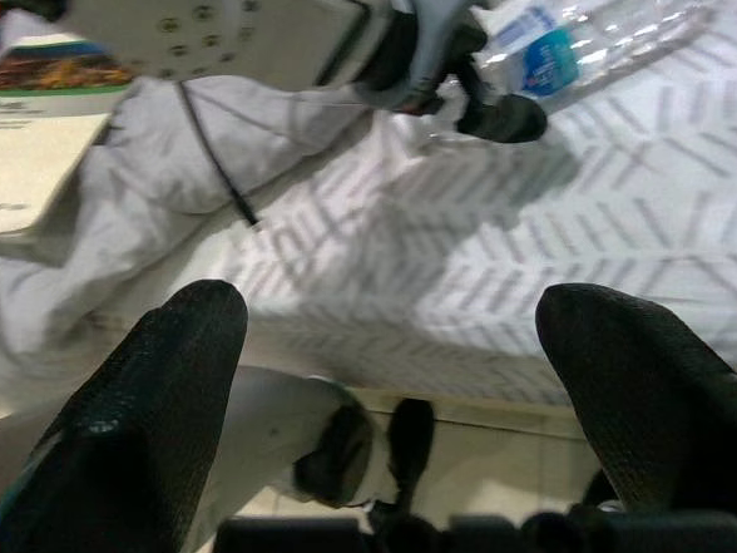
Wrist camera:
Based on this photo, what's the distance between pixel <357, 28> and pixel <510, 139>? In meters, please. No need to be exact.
0.12
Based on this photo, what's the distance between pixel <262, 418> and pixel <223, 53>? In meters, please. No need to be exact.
0.22
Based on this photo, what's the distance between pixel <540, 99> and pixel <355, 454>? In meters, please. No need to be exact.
0.29
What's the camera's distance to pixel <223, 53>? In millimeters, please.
191
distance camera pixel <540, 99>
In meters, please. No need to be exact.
0.33
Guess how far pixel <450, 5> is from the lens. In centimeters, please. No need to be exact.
22
